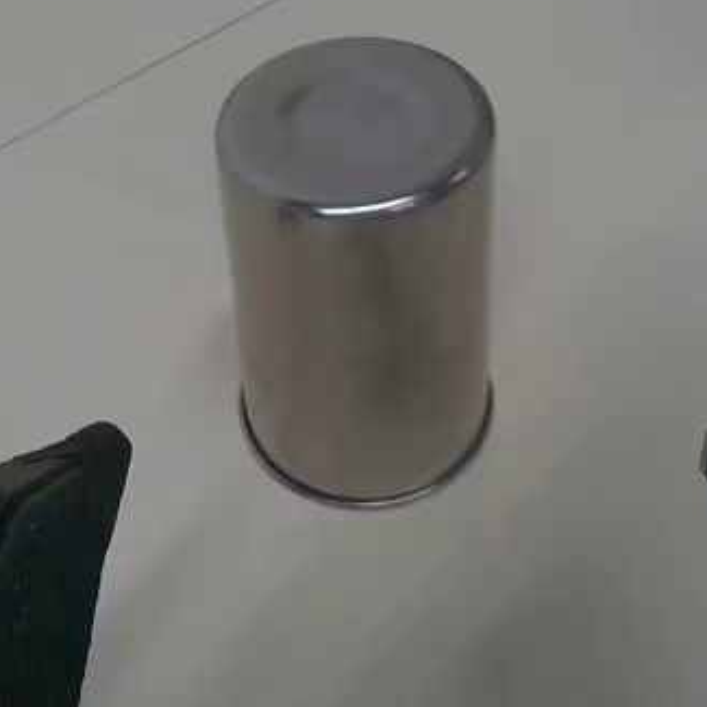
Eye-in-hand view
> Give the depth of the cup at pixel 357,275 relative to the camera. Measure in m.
0.141 meters.
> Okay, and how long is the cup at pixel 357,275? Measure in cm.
About 9.8 centimeters, I think.
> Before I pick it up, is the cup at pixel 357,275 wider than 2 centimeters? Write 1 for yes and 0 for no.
1
